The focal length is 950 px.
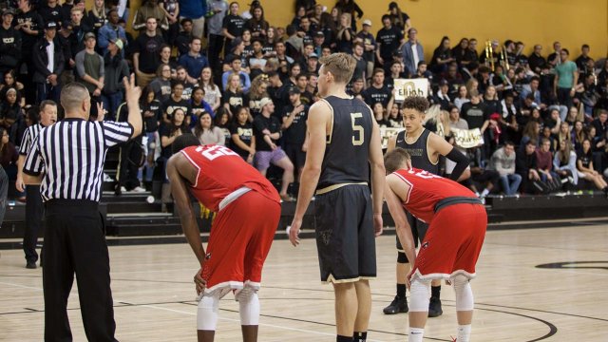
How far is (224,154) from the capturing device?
6129 mm

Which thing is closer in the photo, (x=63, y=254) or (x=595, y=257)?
(x=63, y=254)

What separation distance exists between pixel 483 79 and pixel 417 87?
6.03 meters

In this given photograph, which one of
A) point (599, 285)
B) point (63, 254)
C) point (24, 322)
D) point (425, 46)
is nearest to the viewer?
point (63, 254)

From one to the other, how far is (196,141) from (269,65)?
13114 millimetres

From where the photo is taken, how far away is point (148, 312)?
8.82 m

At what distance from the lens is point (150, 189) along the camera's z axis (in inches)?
699

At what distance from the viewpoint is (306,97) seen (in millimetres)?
18812

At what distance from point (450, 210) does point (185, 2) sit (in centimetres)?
1471

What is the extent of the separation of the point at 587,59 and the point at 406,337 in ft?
74.1

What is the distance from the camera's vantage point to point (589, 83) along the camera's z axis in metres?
26.9

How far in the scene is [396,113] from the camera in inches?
773

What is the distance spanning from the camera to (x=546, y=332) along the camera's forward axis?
7.77m

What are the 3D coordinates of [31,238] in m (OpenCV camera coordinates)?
(-3.43, 0.86, 11.93)

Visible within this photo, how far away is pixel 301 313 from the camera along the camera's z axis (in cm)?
884

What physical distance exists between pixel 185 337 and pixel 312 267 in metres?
5.23

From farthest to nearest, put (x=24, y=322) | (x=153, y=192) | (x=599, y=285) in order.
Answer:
(x=153, y=192) → (x=599, y=285) → (x=24, y=322)

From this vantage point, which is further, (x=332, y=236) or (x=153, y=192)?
(x=153, y=192)

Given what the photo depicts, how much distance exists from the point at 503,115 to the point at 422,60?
2346 millimetres

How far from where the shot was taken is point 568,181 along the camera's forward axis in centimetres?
2309

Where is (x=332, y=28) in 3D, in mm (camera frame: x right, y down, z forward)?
(656, -3326, 22156)

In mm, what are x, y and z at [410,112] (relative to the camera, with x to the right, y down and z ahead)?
(954, -521, 8445)

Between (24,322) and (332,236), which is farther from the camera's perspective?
(24,322)
